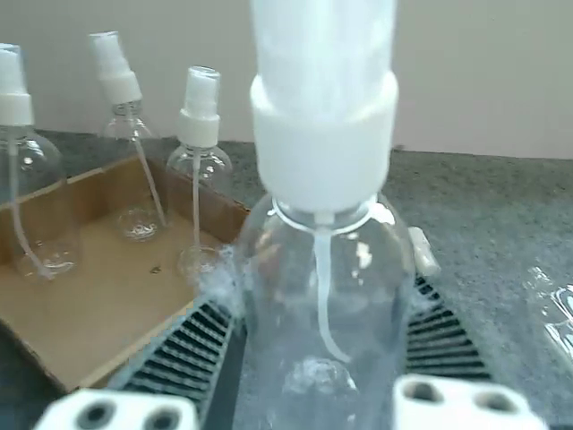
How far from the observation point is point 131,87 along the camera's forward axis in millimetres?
251

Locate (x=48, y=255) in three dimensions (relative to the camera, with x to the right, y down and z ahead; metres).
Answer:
(-0.161, 0.027, 0.276)

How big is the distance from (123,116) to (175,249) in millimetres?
103

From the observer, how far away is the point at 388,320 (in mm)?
96

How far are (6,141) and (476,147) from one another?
19.22 inches

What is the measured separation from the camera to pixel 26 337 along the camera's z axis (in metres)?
0.24

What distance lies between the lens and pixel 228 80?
1.388 feet

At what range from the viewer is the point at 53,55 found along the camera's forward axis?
0.39m

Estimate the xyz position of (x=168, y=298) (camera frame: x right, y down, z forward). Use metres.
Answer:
(-0.078, 0.055, 0.270)

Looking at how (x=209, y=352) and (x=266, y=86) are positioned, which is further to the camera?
(x=209, y=352)

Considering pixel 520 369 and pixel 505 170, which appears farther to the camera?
pixel 505 170

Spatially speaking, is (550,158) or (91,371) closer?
(91,371)

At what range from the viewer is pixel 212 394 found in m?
0.08

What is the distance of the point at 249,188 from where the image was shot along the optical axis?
0.38 m

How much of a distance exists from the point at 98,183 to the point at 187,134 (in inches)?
4.99

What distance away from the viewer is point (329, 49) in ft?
0.18

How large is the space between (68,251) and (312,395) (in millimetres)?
237
